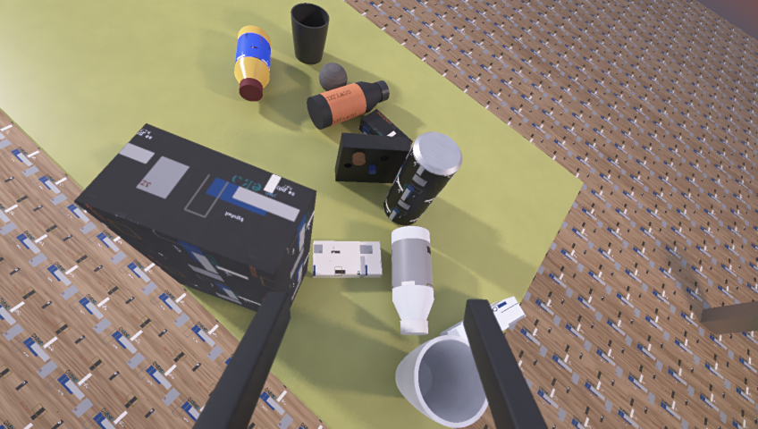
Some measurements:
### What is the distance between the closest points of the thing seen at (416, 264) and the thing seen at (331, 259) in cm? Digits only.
1

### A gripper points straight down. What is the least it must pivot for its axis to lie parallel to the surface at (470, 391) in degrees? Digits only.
5

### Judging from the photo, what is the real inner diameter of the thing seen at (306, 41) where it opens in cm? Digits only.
5

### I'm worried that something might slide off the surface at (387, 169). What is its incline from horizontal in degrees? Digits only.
90

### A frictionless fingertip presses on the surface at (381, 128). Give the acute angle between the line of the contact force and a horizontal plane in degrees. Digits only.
89

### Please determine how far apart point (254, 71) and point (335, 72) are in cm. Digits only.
11

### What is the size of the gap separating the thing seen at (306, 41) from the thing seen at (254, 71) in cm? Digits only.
3

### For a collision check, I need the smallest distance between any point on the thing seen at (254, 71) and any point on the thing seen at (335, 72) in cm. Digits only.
7

